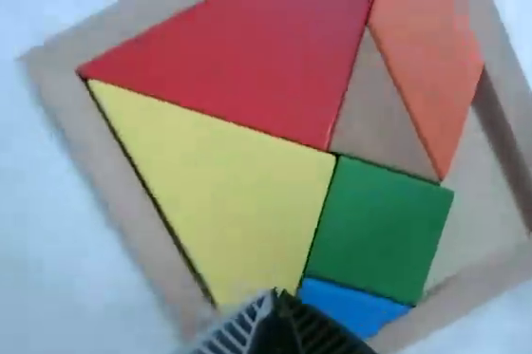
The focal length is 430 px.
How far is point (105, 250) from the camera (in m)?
0.117
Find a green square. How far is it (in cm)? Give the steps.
Location: (379, 229)
Edge pixels: (360, 289), (397, 173)
Size in pixels = sqrt((397 - 360)^2 + (289 - 173)^2) = 122 px
True size ≈ 3.3 cm
Distance = focal length * true size / size in pixels = 430 * 3.3 / 122 = 11.6 cm
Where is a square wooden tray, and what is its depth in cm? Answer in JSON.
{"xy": [531, 171], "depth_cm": 12.0}
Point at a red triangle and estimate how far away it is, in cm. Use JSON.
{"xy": [245, 57], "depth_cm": 10.8}
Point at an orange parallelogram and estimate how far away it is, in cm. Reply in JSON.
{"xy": [430, 66], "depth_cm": 11.4}
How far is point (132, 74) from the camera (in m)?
0.106
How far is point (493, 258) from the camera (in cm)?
12.5
